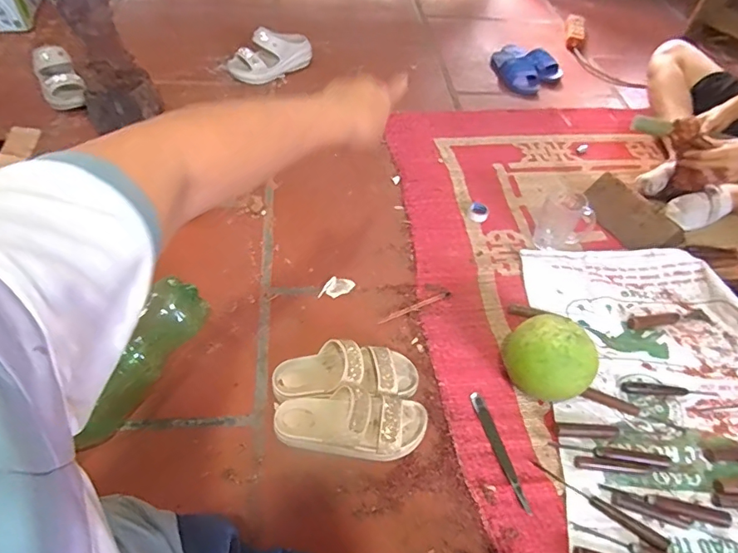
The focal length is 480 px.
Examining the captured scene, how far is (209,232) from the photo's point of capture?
0.972 m

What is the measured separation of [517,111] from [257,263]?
881mm

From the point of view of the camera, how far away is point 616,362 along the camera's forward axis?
84.5 cm

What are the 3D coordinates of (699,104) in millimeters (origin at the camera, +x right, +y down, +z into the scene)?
(816, -419, 1279)

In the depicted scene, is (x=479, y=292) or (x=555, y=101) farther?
(x=555, y=101)

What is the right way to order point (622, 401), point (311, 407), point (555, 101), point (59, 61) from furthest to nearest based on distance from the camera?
point (555, 101), point (59, 61), point (622, 401), point (311, 407)

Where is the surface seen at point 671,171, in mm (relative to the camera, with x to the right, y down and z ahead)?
(666, -225, 1122)

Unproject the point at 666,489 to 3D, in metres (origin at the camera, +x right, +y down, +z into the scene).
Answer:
(0.437, 0.315, 0.701)

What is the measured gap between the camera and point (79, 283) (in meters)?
0.207

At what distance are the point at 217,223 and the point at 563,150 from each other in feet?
2.852

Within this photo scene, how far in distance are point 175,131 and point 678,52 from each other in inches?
56.30

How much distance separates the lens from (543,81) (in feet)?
4.861

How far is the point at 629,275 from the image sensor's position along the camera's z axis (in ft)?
3.246

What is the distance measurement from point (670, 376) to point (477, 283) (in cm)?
36.3

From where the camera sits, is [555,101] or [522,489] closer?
[522,489]

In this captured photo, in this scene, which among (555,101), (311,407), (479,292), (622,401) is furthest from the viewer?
(555,101)

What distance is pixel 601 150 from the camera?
129.5 cm

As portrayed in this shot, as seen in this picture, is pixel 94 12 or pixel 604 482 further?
pixel 94 12

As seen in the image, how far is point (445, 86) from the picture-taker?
1477 mm

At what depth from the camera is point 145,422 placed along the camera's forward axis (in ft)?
2.323

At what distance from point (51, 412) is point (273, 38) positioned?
1.376 metres

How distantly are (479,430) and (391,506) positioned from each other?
0.187 m

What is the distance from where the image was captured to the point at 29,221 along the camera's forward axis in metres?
0.197
